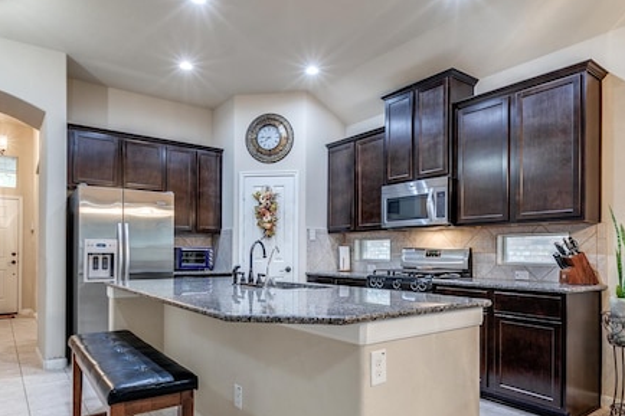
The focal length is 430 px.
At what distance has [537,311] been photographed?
302 centimetres

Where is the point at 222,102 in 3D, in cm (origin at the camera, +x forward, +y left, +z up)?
(572, 119, 136)

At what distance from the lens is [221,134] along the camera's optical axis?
5742 millimetres

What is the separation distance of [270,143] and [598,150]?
337cm

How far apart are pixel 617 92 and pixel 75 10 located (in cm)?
428

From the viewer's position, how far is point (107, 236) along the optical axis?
13.7ft

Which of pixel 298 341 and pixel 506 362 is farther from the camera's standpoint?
pixel 506 362

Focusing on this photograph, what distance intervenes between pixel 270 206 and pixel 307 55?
5.72 ft

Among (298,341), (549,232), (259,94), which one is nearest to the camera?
(298,341)

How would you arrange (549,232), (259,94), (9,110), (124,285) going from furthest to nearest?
(259,94) → (9,110) → (549,232) → (124,285)

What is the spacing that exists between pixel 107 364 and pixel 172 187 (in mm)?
3427

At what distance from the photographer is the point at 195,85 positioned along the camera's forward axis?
5.20m

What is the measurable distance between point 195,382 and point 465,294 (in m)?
2.41

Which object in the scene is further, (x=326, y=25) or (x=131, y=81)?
(x=131, y=81)

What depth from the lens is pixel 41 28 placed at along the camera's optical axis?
384 cm

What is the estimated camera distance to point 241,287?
273 cm

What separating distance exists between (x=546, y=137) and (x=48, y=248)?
4.56 metres

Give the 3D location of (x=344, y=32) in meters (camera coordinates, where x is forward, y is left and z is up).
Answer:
(4.05, -0.28, 1.57)

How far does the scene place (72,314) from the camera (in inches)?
162

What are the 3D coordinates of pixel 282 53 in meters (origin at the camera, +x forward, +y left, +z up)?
(4.47, 0.31, 1.53)

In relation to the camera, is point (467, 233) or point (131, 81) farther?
point (131, 81)

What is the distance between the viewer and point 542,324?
299cm

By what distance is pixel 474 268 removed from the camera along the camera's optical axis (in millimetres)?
4118
